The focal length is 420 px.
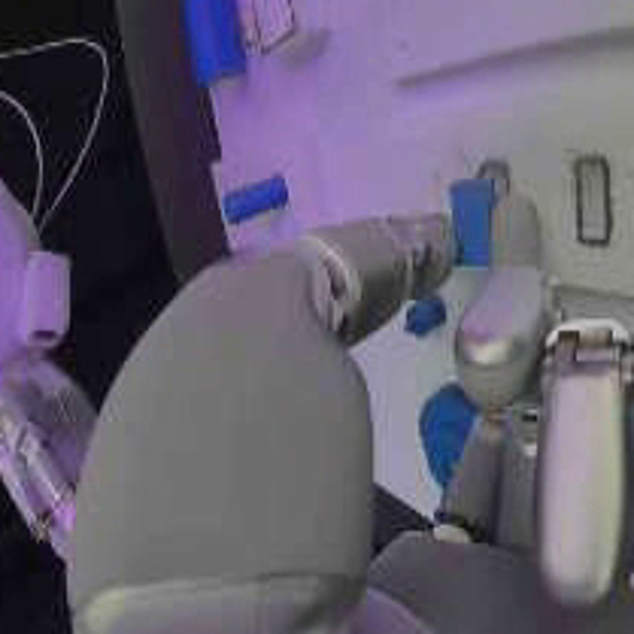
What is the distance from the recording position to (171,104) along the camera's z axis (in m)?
0.42

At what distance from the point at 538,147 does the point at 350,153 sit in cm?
10.3

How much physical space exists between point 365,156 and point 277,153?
0.08 m

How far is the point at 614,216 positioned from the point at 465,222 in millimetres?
50

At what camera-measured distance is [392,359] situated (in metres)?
0.24

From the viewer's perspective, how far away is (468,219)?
130 mm

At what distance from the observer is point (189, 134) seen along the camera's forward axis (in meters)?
0.40

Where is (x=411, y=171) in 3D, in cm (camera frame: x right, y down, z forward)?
(3.9, -5.0, 16.8)

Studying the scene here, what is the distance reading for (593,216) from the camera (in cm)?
10.6

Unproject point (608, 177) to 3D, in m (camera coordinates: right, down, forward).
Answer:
(0.084, -0.034, 0.097)

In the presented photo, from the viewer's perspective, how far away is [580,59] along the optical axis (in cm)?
9.7

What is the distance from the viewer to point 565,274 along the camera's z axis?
0.394 feet

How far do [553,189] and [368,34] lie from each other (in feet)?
0.32

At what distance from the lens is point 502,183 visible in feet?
0.42

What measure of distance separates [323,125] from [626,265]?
0.16 meters

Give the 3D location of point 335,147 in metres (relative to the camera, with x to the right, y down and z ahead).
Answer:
(0.008, -0.070, 0.207)

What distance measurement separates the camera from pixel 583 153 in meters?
0.10

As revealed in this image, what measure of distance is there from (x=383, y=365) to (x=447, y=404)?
6.2cm
